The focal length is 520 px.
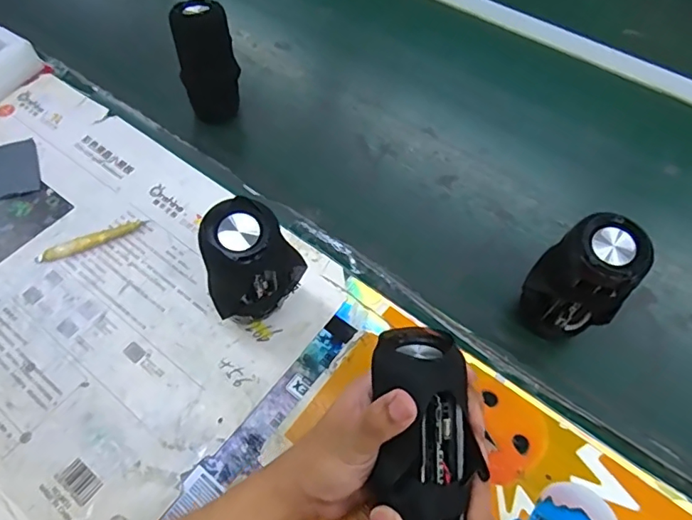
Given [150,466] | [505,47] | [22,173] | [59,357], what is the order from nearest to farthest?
[150,466], [59,357], [22,173], [505,47]

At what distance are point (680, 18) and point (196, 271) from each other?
1.020 m

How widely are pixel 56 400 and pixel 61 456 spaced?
0.170 feet

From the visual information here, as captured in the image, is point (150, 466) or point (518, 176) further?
point (518, 176)

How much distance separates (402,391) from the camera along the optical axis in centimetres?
33.8

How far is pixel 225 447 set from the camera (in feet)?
1.498

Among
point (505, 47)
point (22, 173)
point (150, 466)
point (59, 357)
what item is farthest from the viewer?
point (505, 47)

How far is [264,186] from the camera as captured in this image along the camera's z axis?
636 mm

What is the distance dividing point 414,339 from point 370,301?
15.3 cm

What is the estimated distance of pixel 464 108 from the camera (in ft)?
2.289

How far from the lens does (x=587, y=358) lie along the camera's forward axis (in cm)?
52.5

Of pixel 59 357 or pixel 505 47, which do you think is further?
pixel 505 47

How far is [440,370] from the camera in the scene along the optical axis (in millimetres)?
352

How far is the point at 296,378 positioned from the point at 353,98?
0.405m

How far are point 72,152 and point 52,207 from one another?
0.273 feet

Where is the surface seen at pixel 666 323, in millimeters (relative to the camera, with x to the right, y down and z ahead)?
(332, 65, 556)

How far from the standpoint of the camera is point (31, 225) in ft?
1.870

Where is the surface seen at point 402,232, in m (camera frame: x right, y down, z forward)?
(0.066, -0.033, 0.610)

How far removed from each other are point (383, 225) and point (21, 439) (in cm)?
42.0

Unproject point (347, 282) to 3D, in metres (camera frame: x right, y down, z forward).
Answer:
(0.001, 0.024, 0.547)

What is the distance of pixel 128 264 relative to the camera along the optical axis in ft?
1.796

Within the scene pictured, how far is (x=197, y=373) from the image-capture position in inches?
19.24

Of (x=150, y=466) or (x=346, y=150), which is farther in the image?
(x=346, y=150)
